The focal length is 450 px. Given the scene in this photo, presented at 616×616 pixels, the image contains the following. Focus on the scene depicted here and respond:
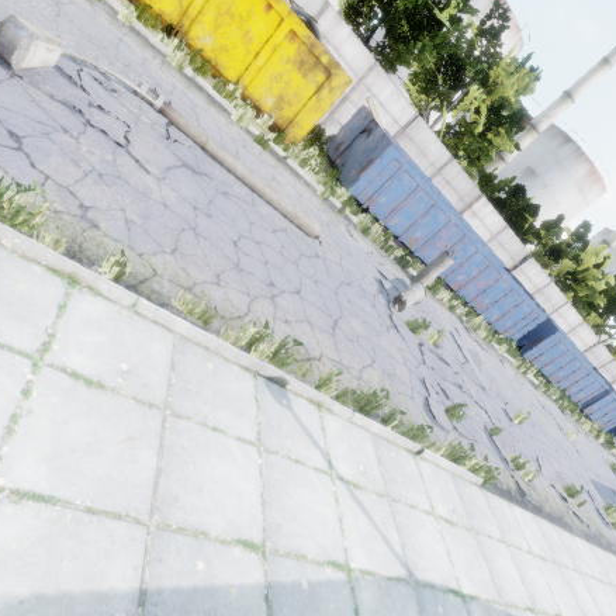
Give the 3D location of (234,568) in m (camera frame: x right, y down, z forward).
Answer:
(-0.54, 1.95, 3.24)

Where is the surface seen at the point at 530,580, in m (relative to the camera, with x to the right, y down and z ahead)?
(3.52, 4.30, 6.50)

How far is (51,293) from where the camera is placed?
3.89m

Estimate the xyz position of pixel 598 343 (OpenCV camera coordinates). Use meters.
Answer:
(22.13, 2.77, 32.47)

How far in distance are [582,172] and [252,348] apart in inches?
2596

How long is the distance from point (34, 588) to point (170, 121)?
760 cm

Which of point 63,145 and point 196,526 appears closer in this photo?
point 196,526

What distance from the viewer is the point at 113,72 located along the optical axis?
753 centimetres

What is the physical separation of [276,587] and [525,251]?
2742 cm

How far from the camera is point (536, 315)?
20.3m

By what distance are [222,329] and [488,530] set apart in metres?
5.23

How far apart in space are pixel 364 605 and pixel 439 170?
72.5 ft

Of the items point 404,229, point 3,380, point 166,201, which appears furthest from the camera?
point 404,229

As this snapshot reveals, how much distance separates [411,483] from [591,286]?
106 ft

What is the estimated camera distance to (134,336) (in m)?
4.20

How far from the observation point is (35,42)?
560 centimetres

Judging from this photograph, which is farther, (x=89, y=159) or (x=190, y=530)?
(x=89, y=159)

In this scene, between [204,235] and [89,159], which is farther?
[204,235]

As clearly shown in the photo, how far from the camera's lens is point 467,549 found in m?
5.78

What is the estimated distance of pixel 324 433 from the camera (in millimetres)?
5258

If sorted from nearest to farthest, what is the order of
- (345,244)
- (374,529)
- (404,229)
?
(374,529) < (345,244) < (404,229)

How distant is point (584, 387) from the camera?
24.2 meters

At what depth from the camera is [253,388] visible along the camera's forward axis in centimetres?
491
